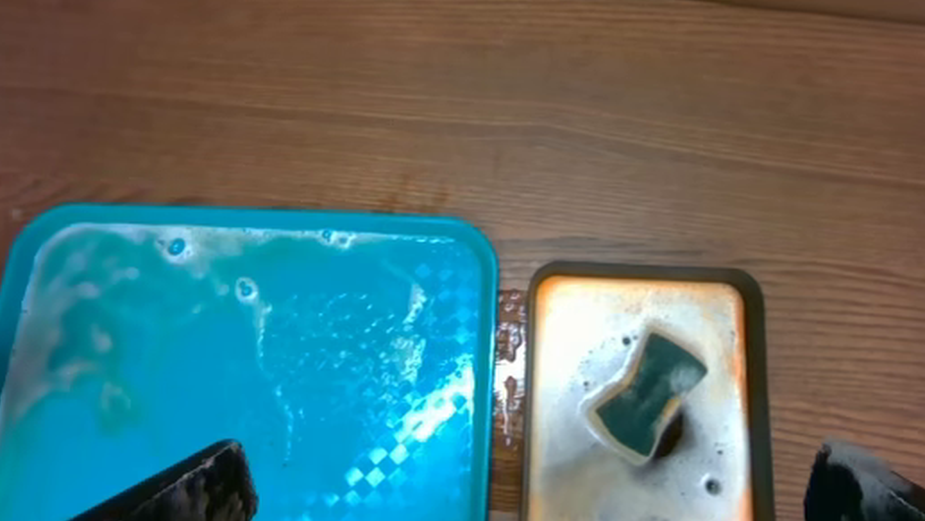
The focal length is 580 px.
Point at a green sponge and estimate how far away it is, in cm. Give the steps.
Location: (632, 412)
Edges: (611, 444), (682, 348)
Size in pixels = sqrt((682 - 611)^2 + (444 - 348)^2) = 119 px
True size ≈ 9.2 cm
Depth = focal length * true size / size in pixels = 580 * 9.2 / 119 = 44.8 cm
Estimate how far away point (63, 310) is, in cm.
48.6
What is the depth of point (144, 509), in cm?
7.2
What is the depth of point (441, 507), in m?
0.452
